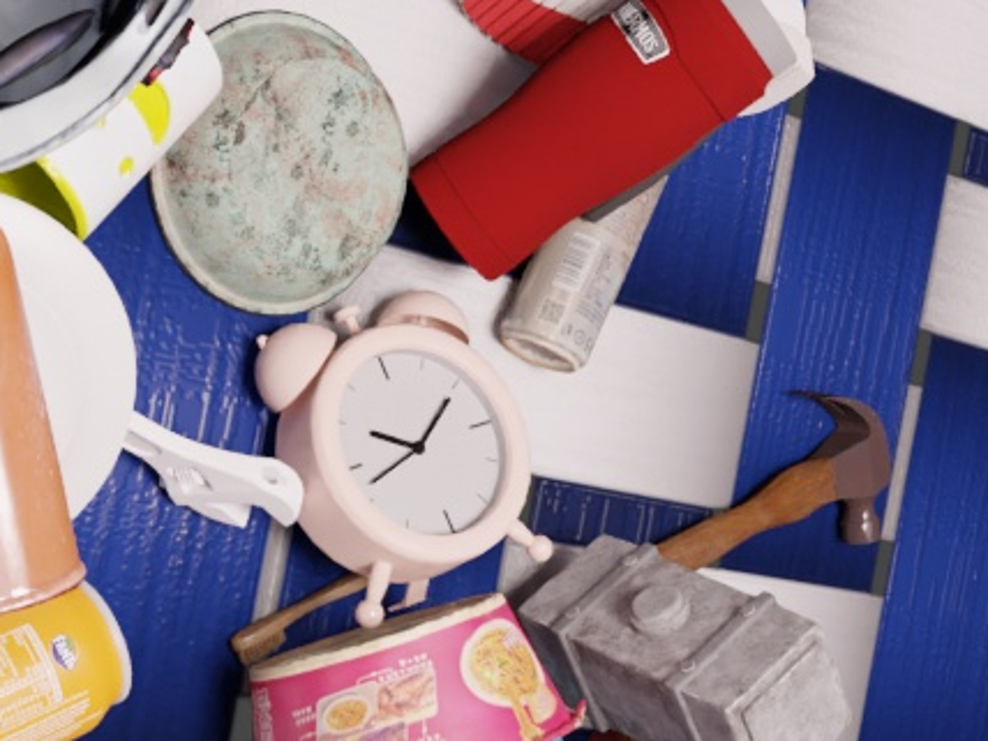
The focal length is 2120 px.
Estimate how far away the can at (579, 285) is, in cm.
120.4
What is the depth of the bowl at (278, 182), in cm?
108.6
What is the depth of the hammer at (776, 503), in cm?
131.0
